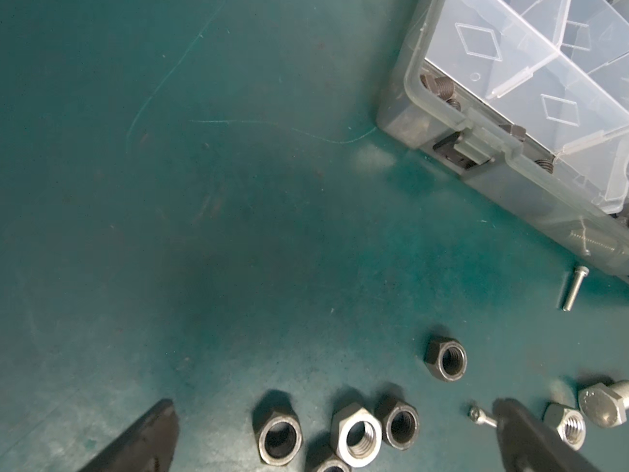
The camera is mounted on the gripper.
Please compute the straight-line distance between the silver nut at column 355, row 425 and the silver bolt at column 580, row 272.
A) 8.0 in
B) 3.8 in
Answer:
A) 8.0 in
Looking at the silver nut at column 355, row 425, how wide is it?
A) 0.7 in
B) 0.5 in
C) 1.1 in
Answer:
C) 1.1 in
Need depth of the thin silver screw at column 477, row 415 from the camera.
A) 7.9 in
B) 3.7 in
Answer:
A) 7.9 in
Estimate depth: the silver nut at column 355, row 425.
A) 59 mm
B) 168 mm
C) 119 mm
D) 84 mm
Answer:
B) 168 mm
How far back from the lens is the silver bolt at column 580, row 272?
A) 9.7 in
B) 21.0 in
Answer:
A) 9.7 in
